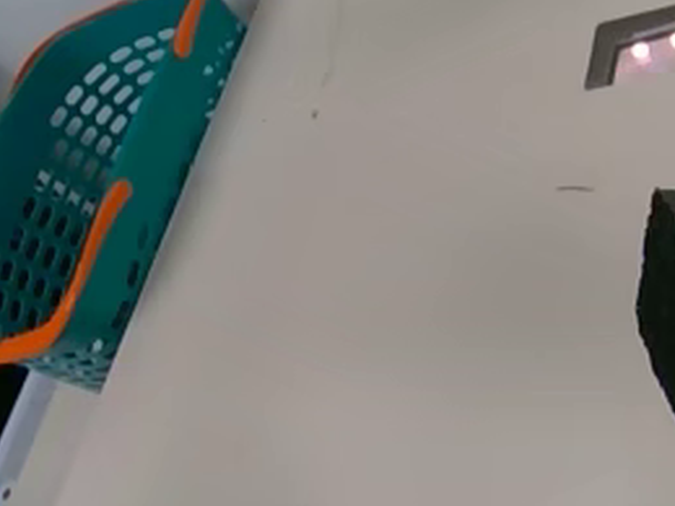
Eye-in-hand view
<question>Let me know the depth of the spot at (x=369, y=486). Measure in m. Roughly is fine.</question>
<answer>0.56 m or so.</answer>
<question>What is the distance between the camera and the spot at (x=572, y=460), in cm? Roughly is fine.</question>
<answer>49 cm or so.</answer>
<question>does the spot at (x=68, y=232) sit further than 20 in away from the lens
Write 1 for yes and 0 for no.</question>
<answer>1</answer>
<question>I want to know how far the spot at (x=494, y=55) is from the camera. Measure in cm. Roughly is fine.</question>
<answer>Maybe 67 cm.</answer>
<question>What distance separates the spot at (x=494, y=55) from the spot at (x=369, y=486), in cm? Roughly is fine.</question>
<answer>29 cm or so.</answer>
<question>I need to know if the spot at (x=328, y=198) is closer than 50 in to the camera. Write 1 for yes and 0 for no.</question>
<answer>1</answer>
